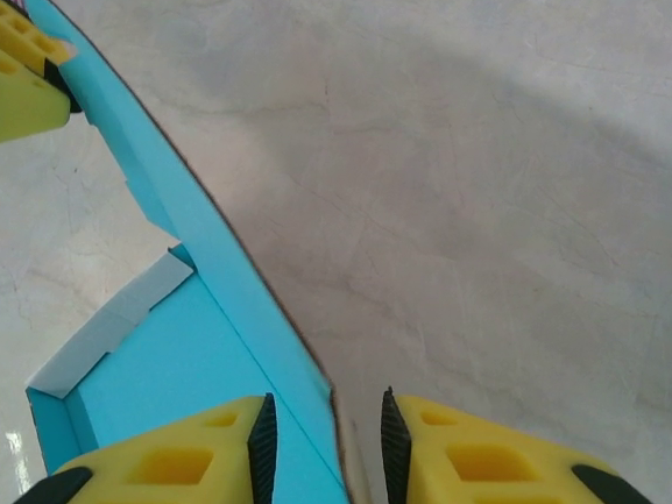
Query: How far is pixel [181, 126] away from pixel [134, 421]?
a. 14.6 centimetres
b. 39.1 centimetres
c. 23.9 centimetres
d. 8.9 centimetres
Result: c
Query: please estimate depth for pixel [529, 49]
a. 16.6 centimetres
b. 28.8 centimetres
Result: b
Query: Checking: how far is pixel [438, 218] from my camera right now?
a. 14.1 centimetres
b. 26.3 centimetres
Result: b
